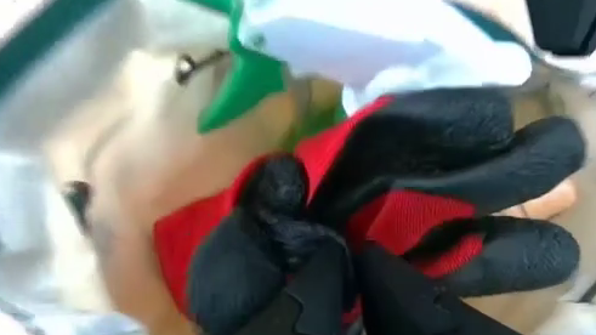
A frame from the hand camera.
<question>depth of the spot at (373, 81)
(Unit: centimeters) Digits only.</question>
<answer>10.7</answer>
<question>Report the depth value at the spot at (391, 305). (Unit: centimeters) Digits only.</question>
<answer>7.5</answer>
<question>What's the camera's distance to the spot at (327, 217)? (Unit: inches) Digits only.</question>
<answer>4.3</answer>
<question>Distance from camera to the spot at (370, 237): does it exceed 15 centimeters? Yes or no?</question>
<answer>No.</answer>
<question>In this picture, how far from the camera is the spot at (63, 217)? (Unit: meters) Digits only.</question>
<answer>0.110</answer>
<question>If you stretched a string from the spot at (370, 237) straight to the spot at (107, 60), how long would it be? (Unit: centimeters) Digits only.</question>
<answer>9.1</answer>
